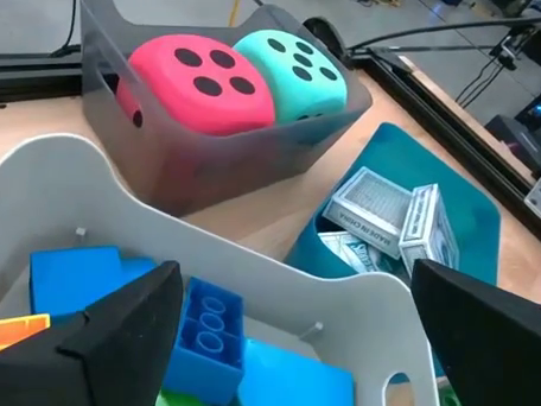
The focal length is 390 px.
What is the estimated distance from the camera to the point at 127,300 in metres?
0.078

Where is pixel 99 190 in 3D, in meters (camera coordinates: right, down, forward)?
(-0.080, -0.006, 0.177)

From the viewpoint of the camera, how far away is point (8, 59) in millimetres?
259

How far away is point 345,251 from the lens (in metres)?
0.281

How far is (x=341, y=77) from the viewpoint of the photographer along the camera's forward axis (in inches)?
12.29

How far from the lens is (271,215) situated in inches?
11.85

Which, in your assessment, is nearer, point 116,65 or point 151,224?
point 151,224

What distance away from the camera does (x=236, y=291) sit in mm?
218

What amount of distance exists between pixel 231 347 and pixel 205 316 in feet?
0.068

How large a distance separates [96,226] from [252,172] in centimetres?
11.4

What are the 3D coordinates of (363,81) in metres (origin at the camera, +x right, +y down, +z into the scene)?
(0.130, -0.171, 0.544)

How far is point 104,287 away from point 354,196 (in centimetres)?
19.8

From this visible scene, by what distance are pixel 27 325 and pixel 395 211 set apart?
0.837 ft

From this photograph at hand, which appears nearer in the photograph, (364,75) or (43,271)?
(43,271)

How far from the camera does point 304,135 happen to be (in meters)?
0.269

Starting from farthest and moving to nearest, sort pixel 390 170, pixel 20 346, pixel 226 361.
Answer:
pixel 390 170, pixel 226 361, pixel 20 346

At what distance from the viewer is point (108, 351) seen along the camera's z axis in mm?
65

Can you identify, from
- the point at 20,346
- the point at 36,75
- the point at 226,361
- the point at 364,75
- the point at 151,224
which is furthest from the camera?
the point at 364,75

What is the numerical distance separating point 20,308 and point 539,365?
8.06 inches

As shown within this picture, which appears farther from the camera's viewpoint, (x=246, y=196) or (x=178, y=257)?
(x=246, y=196)

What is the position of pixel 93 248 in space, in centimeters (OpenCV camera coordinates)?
(-8.8, 2.3, 18.6)

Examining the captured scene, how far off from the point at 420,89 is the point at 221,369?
0.544m

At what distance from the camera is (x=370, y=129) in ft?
1.518
